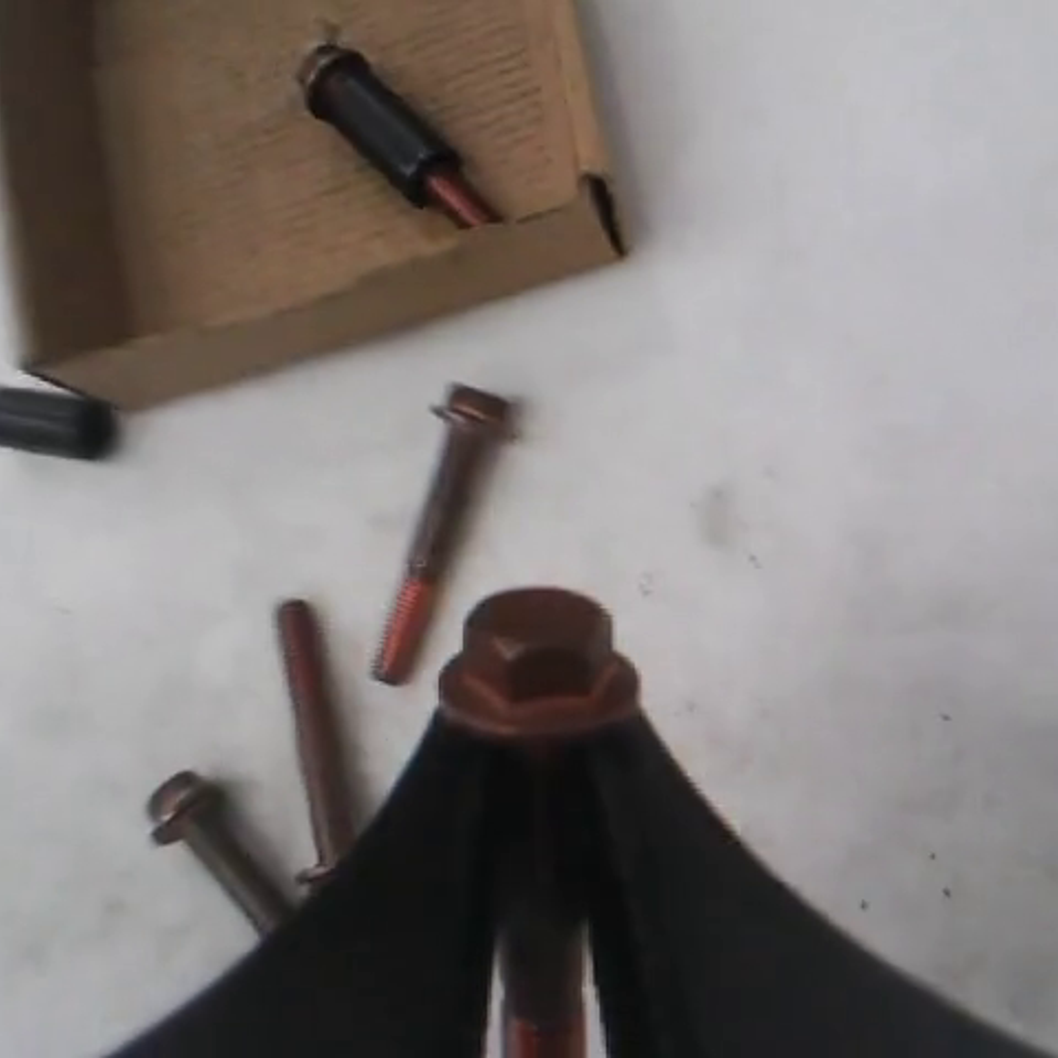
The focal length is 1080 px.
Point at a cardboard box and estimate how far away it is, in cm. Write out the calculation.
Pixel: (47, 223)
Opposite edges: (6, 212), (605, 137)
Apparent size = √((605 - 6)² + (212 - 137)²) = 604 px
True size ≈ 14.8 cm
Depth = focal length × true size / apparent size = 1080 × 14.8 / 604 = 26.5 cm
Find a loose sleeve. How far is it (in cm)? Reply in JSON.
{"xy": [47, 417], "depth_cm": 27.6}
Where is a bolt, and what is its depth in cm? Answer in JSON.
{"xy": [538, 675], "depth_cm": 10.5}
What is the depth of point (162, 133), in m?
0.286
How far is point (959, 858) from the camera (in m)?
0.211
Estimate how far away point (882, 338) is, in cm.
23.0
